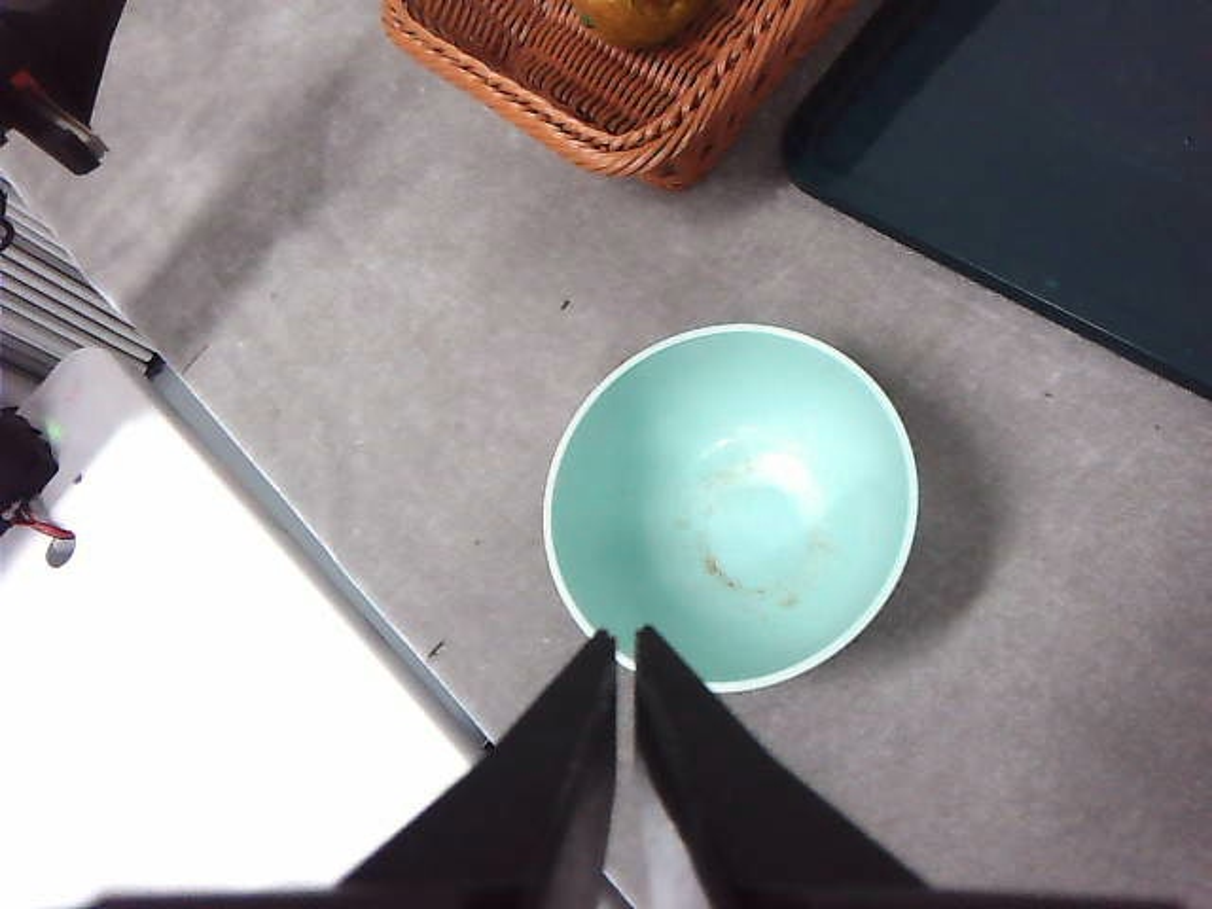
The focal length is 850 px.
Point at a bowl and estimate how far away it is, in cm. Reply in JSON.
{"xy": [730, 500], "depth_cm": 32.3}
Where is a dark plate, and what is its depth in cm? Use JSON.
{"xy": [1042, 154], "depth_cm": 32.3}
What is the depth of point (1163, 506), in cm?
27.4
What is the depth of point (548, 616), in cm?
33.4
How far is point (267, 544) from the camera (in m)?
0.391
